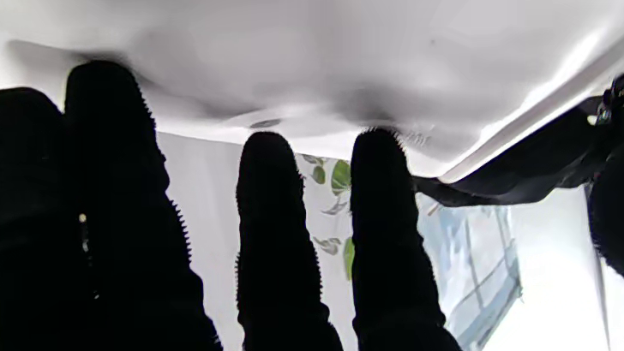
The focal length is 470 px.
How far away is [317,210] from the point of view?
0.933m

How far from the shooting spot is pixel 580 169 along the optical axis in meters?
0.285

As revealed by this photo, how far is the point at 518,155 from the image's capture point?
0.271 m

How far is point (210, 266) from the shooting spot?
26.35 inches
